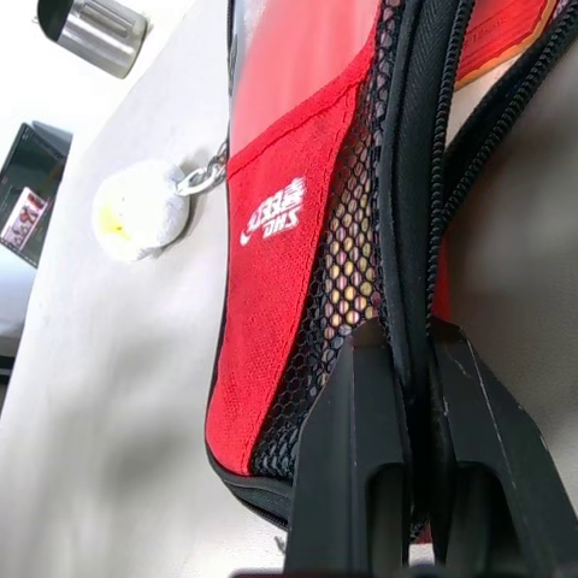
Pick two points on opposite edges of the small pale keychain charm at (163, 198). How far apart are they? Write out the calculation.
Actual span ≈ 4.7 cm
Opposite edges: (146, 162), (180, 234)
Apparent span = √((180 − 146)² + (234 − 162)²) = 80 px
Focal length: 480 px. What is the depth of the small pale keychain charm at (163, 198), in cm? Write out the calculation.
Distance from the camera = focal length × actual span / apparent span = 480 × 4.7 / 80 = 28.2 cm
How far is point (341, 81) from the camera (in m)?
0.138
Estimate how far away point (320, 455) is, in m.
0.063
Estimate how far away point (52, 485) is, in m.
0.351
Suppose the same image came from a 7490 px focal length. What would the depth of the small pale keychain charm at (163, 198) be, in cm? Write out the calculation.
Distance from the camera = focal length × actual span / apparent span = 7490 × 4.7 / 80 = 440.0 cm
